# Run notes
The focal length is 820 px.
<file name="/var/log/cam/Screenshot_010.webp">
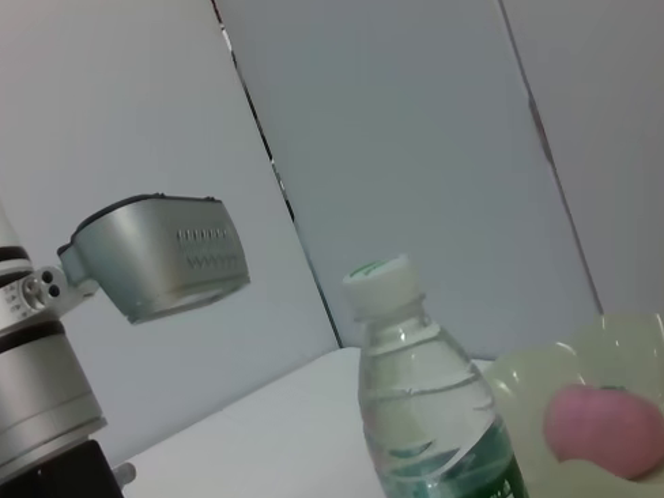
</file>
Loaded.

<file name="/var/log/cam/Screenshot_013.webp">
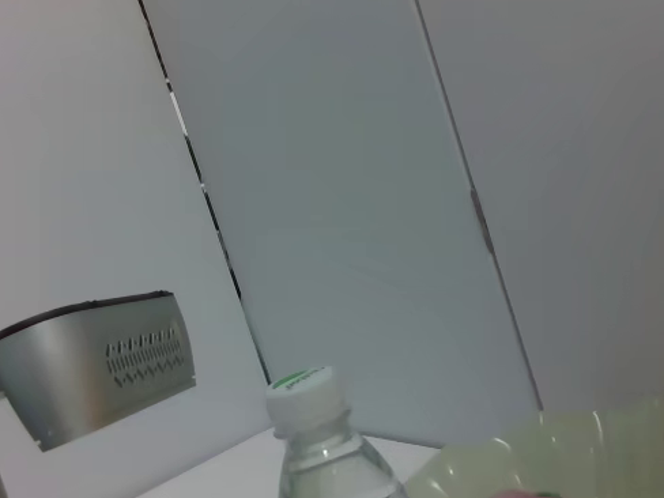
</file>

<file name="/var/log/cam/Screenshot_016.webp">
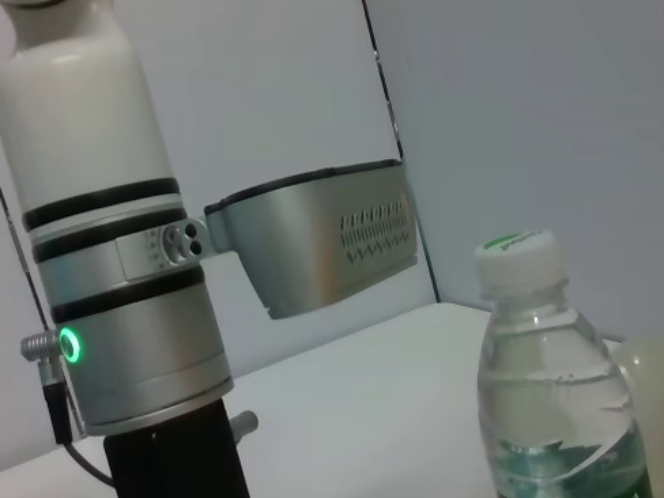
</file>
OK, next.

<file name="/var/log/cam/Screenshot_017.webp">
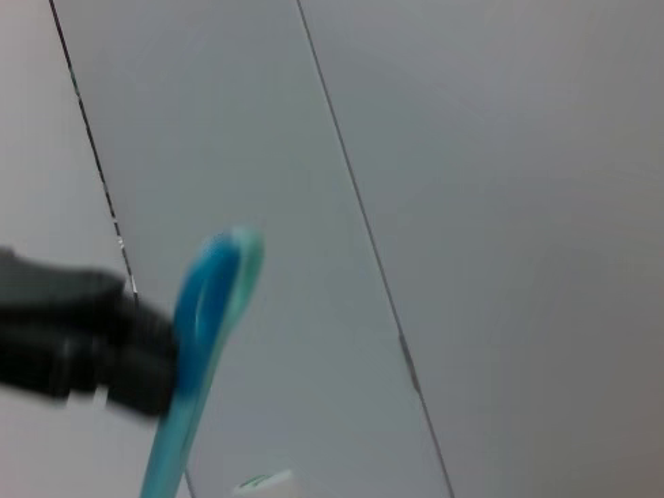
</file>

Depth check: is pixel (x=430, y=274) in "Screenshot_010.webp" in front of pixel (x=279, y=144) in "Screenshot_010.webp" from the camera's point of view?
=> Yes.
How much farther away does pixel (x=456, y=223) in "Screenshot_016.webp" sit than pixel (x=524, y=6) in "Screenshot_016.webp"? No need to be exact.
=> 195 mm farther.
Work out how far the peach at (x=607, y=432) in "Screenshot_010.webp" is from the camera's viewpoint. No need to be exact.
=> About 458 mm.
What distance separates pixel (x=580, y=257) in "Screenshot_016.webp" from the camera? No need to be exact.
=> It's about 691 mm away.
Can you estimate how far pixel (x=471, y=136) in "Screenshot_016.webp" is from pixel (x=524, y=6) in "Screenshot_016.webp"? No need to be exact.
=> I'd say 151 mm.
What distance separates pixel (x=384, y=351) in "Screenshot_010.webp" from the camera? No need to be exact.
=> Its depth is about 353 mm.
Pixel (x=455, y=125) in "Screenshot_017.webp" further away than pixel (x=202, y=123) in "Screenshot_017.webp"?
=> No.
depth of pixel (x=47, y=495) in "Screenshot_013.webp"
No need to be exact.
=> Looks like 806 mm.
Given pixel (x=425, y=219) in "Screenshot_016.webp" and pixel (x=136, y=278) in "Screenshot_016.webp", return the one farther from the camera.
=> Pixel (x=425, y=219) in "Screenshot_016.webp" is further.
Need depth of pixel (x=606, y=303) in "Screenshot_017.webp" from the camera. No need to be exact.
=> About 531 mm from the camera.
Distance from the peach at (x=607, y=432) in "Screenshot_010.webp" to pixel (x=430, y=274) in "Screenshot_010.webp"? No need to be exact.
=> My estimate is 327 mm.
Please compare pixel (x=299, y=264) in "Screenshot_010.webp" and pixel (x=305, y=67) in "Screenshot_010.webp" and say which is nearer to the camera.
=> That's pixel (x=305, y=67) in "Screenshot_010.webp".
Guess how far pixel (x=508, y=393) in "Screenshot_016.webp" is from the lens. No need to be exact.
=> Looks like 321 mm.
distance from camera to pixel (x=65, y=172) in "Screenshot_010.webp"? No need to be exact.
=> Approximately 828 mm.
